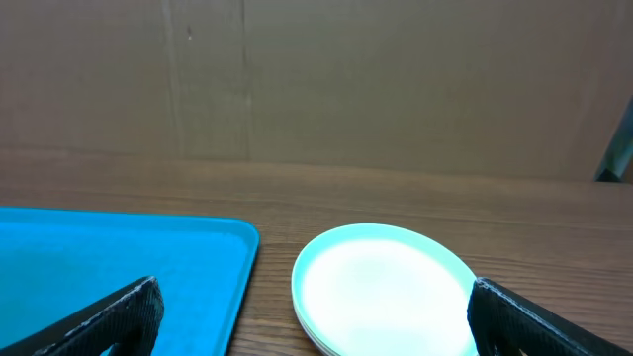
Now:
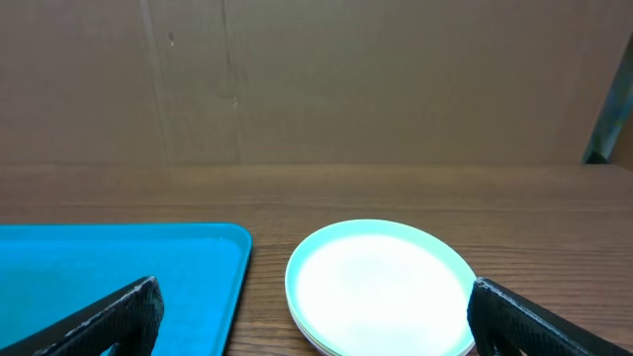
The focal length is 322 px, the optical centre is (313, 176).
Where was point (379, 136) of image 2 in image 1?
[389, 142]
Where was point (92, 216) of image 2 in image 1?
[101, 204]
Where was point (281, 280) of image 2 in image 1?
[287, 279]
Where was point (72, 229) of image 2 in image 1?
[81, 216]
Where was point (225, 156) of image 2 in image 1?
[234, 152]
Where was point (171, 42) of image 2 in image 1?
[188, 35]
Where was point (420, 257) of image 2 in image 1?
[427, 265]
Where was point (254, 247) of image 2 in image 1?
[261, 245]
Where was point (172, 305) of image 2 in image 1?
[177, 297]
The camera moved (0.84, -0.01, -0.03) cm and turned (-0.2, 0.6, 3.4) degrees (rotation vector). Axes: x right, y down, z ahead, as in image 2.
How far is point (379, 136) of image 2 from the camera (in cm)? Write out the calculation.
In image 1: (389, 142)
Lens distortion: small
Corrected for the turn = (389, 142) rotated by (0.2, -0.6, -3.4) degrees = (383, 137)
Shift in x = 383 - 379 = 4 px, too small to triangulate
Depth: about 60.3 cm
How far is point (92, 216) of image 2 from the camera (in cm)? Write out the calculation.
In image 1: (101, 204)
Lens distortion: small
Corrected for the turn = (101, 204) rotated by (0.2, -0.6, -3.4) degrees = (98, 216)
Shift in x = 98 - 92 = 6 px, too small to triangulate
Depth: about 47.5 cm
